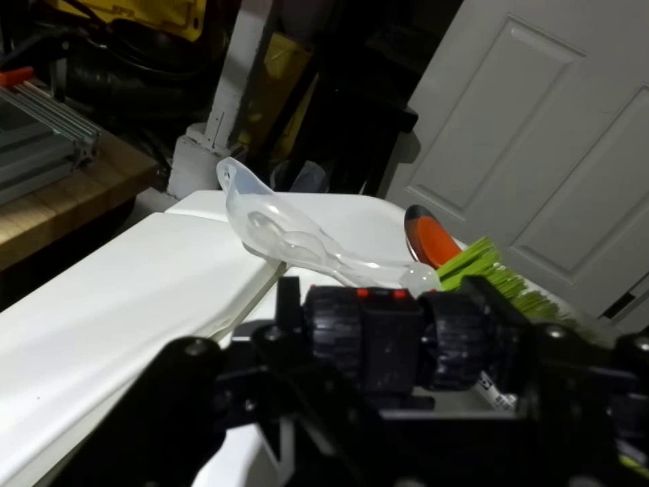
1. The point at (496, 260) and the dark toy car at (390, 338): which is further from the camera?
Farther: the point at (496, 260)
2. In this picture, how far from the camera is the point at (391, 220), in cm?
Looks like 34.3 cm.
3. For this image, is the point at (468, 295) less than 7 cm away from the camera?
No.
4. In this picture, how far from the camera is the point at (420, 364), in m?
The depth is 0.147 m.
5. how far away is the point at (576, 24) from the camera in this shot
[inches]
About 49.1 in.
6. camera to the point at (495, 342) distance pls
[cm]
Roughly 14.2 cm from the viewpoint.
